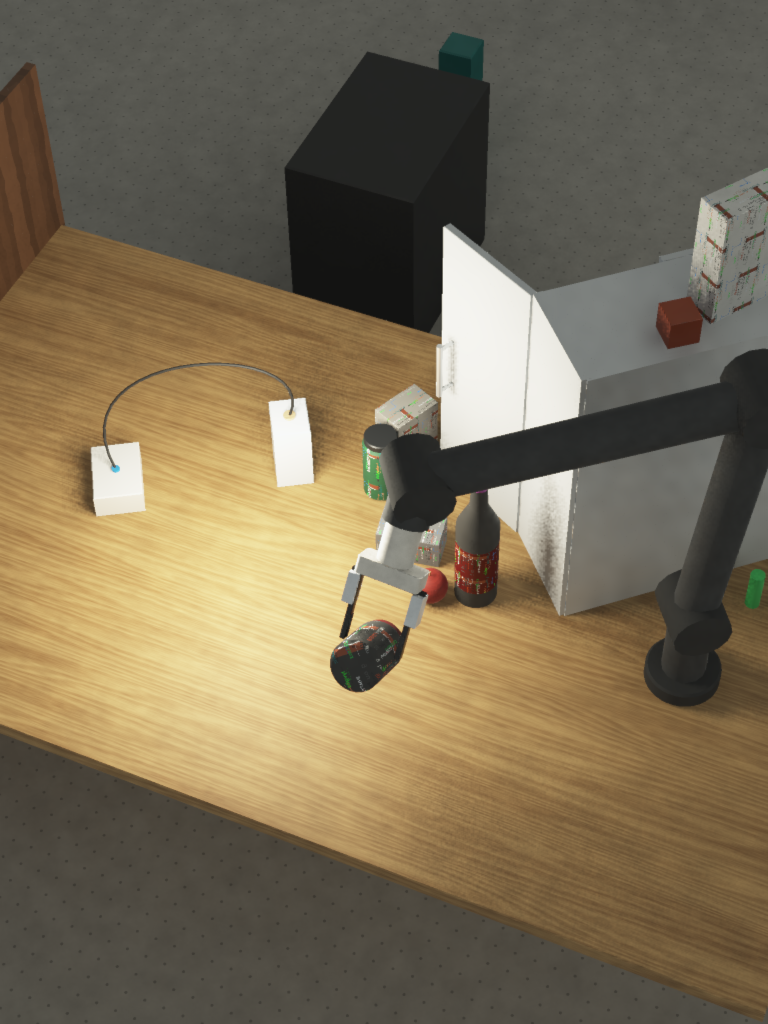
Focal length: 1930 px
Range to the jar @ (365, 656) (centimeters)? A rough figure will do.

298 centimetres

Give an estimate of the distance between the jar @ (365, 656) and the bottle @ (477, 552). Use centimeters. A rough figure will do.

38 centimetres

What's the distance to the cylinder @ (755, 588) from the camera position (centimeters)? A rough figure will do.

335 centimetres

